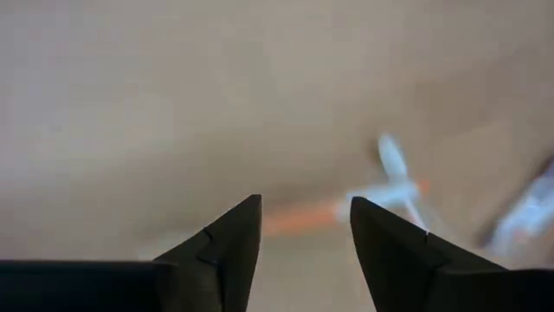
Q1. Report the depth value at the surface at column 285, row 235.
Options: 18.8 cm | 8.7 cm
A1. 18.8 cm

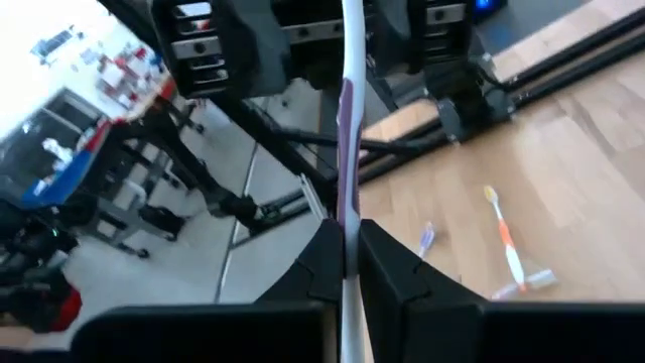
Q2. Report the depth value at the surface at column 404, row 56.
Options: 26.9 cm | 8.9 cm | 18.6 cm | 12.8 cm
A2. 18.6 cm

